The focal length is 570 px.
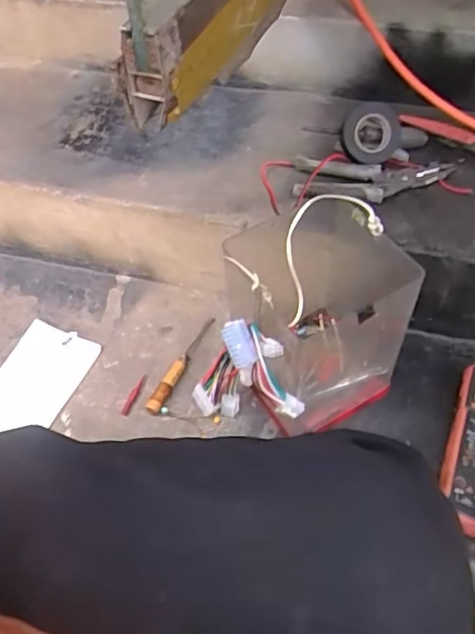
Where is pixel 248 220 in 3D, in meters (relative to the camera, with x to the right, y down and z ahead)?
(0.012, -0.109, 0.644)

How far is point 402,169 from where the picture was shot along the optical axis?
0.664m

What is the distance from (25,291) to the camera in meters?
0.776

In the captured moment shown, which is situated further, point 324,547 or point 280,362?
point 280,362

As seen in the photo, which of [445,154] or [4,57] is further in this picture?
[4,57]

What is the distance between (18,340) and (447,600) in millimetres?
593

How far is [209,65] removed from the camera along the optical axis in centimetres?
49.5

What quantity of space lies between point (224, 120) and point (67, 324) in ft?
1.106

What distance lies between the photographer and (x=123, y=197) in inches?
26.48

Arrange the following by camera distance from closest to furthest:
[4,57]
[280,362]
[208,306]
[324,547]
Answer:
[324,547]
[280,362]
[208,306]
[4,57]

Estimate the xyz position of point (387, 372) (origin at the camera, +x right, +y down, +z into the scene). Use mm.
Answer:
(159, 58, 610)

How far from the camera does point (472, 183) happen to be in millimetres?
662

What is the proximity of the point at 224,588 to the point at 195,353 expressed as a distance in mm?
447

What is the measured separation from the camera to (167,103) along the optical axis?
448 mm

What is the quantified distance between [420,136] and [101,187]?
1.262ft

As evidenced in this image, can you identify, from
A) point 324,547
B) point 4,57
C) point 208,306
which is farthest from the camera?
point 4,57

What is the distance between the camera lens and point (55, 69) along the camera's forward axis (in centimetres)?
85.3

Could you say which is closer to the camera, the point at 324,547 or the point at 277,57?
the point at 324,547

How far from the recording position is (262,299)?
0.512 m

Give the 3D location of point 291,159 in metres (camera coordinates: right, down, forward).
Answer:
(0.064, -0.186, 0.680)

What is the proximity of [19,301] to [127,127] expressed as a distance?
0.900ft

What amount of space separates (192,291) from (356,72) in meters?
0.348

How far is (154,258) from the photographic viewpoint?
72.9 cm
